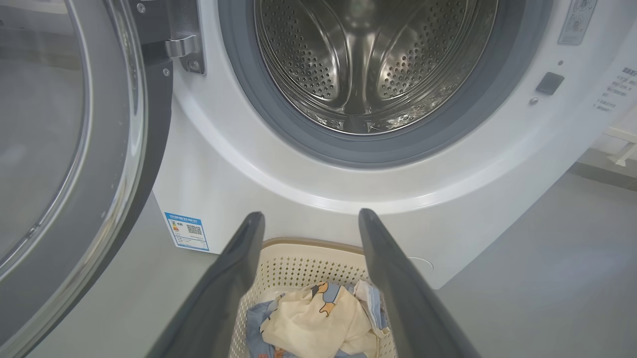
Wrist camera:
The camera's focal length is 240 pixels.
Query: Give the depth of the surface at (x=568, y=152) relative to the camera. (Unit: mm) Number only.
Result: 287
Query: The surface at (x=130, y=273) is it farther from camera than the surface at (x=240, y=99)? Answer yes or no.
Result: Yes
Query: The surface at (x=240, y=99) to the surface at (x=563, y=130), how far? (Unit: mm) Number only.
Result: 374
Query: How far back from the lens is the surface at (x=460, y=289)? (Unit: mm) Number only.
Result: 553
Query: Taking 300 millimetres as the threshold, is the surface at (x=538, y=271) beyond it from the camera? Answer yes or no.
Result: Yes
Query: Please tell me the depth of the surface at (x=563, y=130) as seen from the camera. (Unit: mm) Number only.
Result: 270
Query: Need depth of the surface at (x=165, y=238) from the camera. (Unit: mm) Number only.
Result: 516
